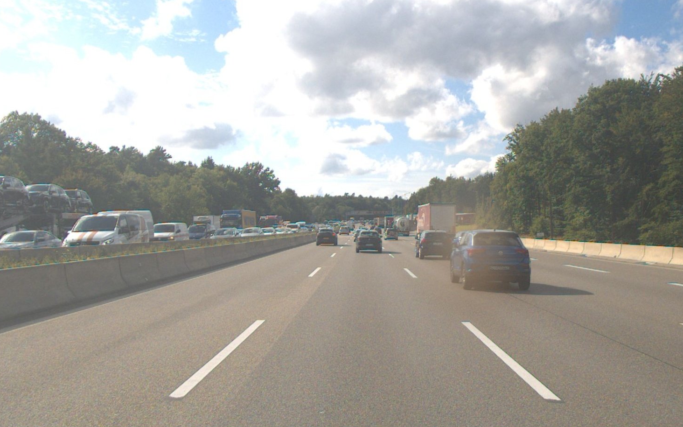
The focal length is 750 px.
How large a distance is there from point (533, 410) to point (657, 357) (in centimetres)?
352

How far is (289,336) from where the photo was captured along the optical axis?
1104cm

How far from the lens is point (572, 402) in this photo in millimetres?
6640

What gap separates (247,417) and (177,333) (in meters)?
5.42

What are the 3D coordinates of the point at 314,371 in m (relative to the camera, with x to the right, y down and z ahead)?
(-0.30, 1.65, 8.24)

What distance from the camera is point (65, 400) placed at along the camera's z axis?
273 inches

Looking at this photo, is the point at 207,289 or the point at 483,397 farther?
the point at 207,289

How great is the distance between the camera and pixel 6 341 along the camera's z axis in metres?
10.6

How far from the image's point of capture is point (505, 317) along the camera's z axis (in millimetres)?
13403

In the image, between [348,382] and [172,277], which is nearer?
[348,382]

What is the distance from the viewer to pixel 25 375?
8155 mm

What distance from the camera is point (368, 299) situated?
16733 mm

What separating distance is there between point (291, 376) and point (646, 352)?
462cm

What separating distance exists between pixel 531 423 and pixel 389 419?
1146 millimetres

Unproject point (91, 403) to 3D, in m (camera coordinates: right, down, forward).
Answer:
(-2.23, 1.62, 6.84)

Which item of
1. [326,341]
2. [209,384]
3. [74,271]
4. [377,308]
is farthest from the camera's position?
[74,271]

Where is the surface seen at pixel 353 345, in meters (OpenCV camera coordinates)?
(0.17, 1.71, 10.24)

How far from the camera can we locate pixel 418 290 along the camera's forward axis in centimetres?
1923

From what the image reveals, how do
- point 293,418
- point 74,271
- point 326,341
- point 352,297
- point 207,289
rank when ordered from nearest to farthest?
point 293,418 → point 326,341 → point 74,271 → point 352,297 → point 207,289

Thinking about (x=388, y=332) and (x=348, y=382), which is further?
(x=388, y=332)

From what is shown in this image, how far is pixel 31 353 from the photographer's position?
9306 mm

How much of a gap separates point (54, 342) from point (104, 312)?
3.67 metres

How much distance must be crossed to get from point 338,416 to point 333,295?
11.6 m
